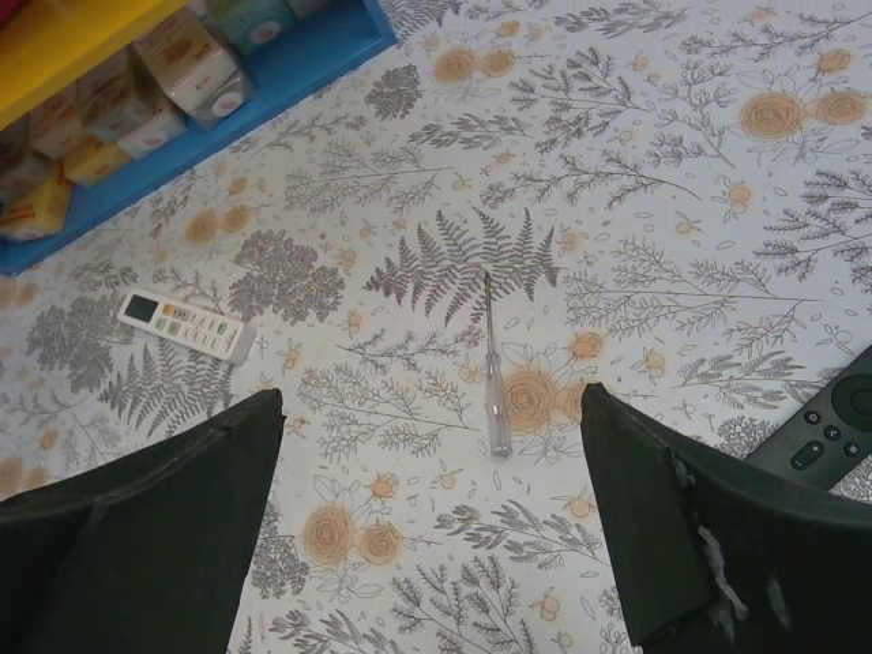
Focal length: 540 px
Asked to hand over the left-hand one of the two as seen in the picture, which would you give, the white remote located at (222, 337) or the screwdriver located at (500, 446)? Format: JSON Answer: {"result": "the white remote"}
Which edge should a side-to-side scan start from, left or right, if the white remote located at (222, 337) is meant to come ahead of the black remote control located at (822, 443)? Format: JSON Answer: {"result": "left"}
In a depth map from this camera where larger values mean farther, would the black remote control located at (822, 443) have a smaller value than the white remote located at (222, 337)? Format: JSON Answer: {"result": "yes"}
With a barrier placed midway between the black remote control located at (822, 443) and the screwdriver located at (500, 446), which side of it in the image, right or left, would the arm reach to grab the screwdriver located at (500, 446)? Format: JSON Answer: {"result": "left"}
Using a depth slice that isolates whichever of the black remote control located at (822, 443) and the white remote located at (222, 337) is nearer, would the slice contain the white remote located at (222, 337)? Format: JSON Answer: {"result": "no"}
